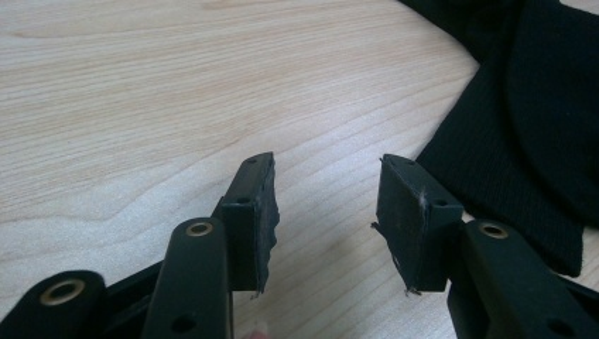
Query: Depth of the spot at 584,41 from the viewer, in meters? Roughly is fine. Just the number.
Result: 0.18
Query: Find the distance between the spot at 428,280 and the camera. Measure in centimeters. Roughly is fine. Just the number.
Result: 8
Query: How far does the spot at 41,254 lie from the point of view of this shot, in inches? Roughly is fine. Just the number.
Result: 4
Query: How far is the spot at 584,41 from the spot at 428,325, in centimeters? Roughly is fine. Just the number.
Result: 20
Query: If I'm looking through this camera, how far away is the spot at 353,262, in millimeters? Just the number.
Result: 117
